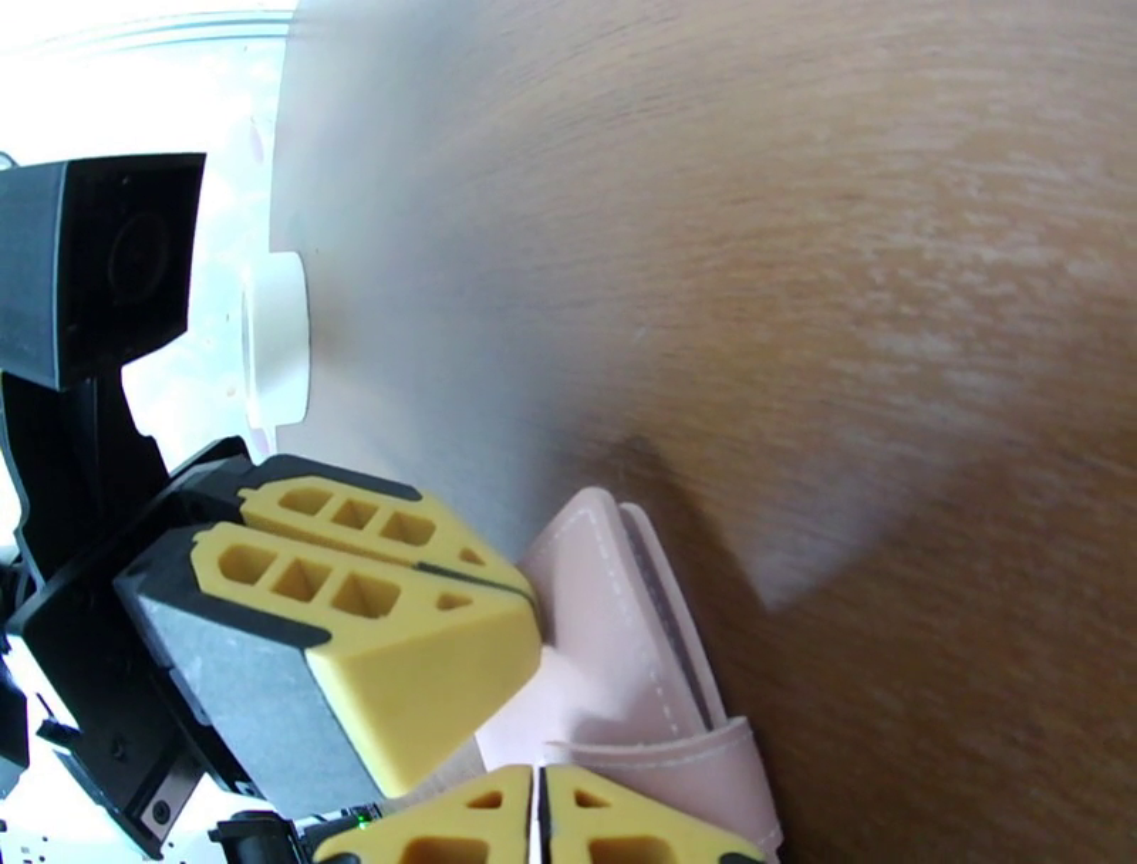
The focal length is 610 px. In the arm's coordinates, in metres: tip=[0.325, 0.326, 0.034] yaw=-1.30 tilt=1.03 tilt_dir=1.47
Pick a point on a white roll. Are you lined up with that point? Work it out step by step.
White roll: at (277, 355)
Going straight down, the gripper lands at: (603, 758)
Gap right in the picture ~ -0.295 m
Gap up in the picture ~ 0.081 m
Picture right, in the arm's axes = (cos(yaw), sin(yaw)) = (cos(-1.30), sin(-1.30)) = (0.267, -0.964)
Picture up, in the arm's axes = (-sin(yaw), cos(yaw)) = (0.964, 0.267)
Move = gap right * picture right + gap up * picture up = -0.295 * (0.267, -0.964) + 0.081 * (0.964, 0.267) = (-0.001, 0.306) m
Target = tip + move = (0.325, 0.326) + (-0.001, 0.306) = (0.324, 0.632) m
Length of the move = sqrt((-0.001)**2 + 0.306**2) = 0.306 m
Lined up (within 0.02 m)? 0.306 >= 0.02, so no
